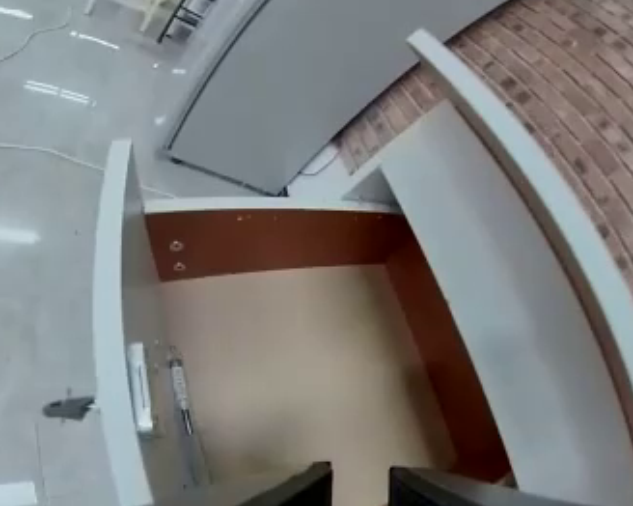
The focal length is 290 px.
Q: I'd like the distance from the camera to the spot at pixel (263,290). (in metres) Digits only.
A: 0.314
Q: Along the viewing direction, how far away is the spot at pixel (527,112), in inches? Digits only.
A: 27.5
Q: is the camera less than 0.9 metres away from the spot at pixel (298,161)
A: No.
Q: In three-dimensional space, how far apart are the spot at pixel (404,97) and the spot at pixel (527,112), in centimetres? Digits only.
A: 45.5
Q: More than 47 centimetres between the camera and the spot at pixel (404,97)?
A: Yes.
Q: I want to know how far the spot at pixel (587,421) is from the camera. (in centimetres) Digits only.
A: 10.2
